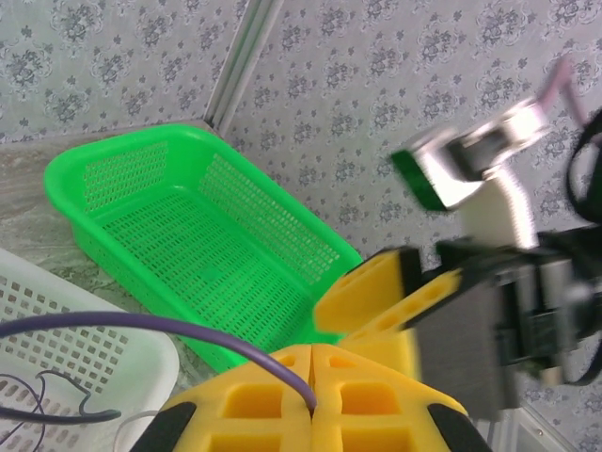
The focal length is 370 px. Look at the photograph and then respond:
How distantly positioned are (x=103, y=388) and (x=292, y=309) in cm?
26.1

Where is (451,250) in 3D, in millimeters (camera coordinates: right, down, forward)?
(79, 13, 201)

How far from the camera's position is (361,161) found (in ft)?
2.249

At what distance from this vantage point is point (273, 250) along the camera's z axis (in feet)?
1.891

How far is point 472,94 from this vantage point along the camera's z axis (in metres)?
0.556

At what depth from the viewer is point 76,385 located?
12.98 inches

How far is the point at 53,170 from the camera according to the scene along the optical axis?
37.5cm

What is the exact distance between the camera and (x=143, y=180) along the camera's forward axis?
0.521m

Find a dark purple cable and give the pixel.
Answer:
(140, 326)

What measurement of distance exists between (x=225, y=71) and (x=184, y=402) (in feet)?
2.519

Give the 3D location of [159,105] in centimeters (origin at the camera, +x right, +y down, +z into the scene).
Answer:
(-27.1, -22.3, 68.0)

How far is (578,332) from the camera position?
0.593 ft

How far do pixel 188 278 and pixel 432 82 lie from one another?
0.470m

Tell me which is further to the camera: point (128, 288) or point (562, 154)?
point (562, 154)

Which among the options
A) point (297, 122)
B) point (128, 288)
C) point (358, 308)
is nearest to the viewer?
point (358, 308)

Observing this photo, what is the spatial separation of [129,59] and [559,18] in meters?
0.608

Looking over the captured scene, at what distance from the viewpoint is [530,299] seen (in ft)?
0.503

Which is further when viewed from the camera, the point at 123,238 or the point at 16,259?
the point at 123,238
